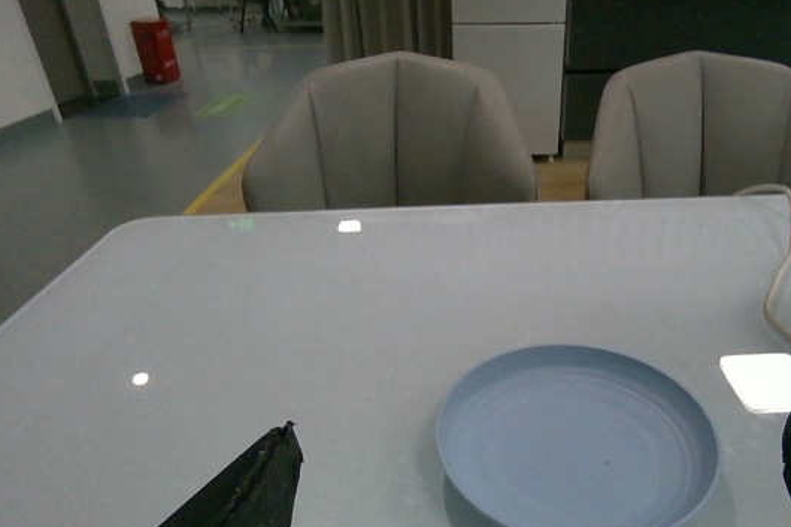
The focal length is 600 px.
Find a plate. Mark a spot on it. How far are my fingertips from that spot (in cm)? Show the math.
Where the fingertips would meet: pixel (522, 417), depth ~ 10.2 cm
Plate: pixel (578, 447), depth ~ 43.5 cm
Ahead = object depth - fingertip depth = 43.5 - 10.2 = 33.3 cm
Right of the fingertips ~ 7.0 cm
Down from the fingertips ~ 9.2 cm
Straight-line distance = sqrt(ahead**2 + right**2 + down**2) = sqrt(33.3**2 + 7.0**2 + 9.2**2) = 35.2 cm
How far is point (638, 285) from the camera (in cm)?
65.0
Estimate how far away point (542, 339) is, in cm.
56.4
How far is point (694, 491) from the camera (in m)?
0.392
